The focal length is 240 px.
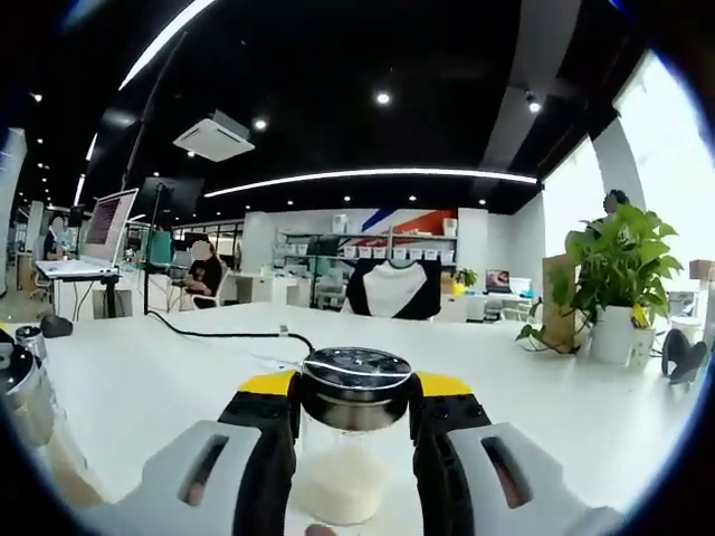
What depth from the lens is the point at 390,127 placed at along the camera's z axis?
2798mm

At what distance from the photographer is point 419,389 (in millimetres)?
88

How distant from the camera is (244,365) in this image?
0.336 meters

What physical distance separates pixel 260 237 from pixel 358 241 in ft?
7.401

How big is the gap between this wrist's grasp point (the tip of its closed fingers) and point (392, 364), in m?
0.025

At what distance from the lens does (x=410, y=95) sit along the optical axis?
82.97 inches

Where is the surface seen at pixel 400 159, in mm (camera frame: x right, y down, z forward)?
(756, -1835, 3625)

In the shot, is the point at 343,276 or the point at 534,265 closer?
the point at 534,265

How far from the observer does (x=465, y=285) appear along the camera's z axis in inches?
107.13

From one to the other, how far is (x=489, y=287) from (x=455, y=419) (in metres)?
2.983

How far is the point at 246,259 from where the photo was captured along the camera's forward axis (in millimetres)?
5011

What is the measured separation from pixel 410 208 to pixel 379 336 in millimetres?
4804

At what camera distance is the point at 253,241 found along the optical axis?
200.54 inches

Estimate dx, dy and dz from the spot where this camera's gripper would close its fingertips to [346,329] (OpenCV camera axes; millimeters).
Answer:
(-37, 127, 553)

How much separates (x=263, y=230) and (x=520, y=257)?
5.612 metres

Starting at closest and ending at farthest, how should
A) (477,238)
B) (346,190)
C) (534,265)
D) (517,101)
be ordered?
(517,101), (534,265), (477,238), (346,190)

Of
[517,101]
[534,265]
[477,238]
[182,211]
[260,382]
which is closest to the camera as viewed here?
[260,382]

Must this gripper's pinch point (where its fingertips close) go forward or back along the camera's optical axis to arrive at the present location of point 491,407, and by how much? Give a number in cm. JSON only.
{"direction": "forward", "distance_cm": 10.6}

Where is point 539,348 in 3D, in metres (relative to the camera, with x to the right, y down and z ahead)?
(0.471, 0.208, 0.445)

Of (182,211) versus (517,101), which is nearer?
(182,211)

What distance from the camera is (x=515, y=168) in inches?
119.69

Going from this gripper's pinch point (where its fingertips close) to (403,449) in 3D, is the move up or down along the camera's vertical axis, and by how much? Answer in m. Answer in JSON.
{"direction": "down", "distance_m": 0.117}

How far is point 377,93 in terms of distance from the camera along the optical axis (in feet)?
7.049

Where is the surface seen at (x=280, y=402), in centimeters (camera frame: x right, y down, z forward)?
(-2.7, 4.9, 7.3)

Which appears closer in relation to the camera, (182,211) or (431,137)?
(182,211)

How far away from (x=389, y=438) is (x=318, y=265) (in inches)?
143.47

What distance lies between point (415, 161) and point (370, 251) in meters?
2.140
